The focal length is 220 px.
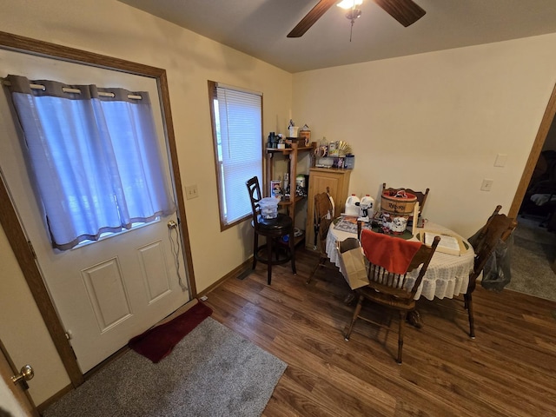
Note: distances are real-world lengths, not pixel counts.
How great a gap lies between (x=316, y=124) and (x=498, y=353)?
2813 mm

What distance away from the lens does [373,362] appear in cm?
161

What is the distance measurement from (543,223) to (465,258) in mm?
4037

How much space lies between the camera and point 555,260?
2682 millimetres

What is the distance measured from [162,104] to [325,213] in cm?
176

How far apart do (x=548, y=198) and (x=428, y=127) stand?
3.50m

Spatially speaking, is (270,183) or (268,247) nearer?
(268,247)

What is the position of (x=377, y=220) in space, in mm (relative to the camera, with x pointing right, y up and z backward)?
(987, -116, -2166)

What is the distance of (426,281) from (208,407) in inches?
63.9

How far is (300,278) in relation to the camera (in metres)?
2.55

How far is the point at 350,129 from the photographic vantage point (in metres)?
2.71

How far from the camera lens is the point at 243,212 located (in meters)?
2.62

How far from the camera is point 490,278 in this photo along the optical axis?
2092 mm

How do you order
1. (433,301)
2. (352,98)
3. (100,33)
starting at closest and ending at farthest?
(100,33), (433,301), (352,98)

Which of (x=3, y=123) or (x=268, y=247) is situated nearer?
(x=3, y=123)

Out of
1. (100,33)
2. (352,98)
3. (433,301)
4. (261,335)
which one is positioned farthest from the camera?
(352,98)

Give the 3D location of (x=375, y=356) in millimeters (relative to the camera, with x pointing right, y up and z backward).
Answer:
(739, -1120, -1650)

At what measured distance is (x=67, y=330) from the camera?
4.48ft

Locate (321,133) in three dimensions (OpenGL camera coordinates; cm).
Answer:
(58, 101, -293)

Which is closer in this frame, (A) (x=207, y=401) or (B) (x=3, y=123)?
(B) (x=3, y=123)

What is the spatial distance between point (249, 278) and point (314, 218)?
3.79ft

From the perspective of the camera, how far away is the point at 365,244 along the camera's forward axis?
144cm

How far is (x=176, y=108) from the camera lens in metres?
1.71
